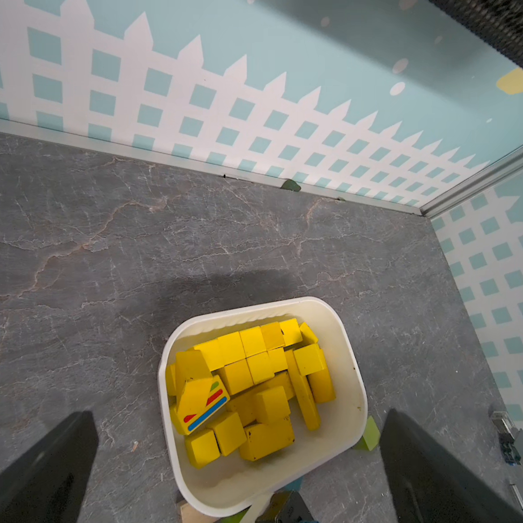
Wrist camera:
Query: To slide the green block at [370, 443] to the nearest side edge of the photo, which way should it move, right or left?
Result: right
Query: Seen from the camera, to align the gripper with the green block at [370, 443], should I move the green block at [370, 443] left or right?
Result: left
